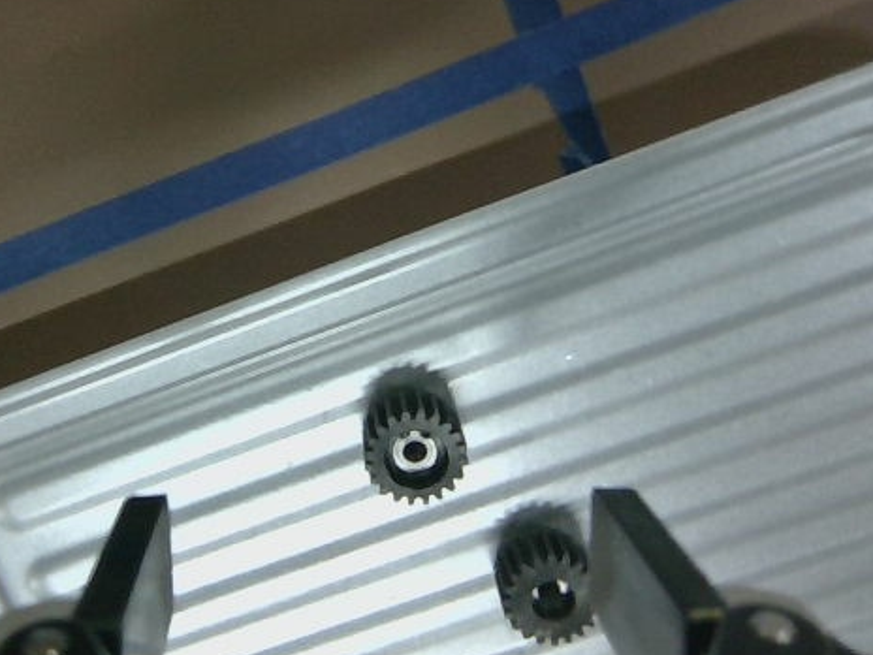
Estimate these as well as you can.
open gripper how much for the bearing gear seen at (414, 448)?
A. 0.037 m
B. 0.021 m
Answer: B
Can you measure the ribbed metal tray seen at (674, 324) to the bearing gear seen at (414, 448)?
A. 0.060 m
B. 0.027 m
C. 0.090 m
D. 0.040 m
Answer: A
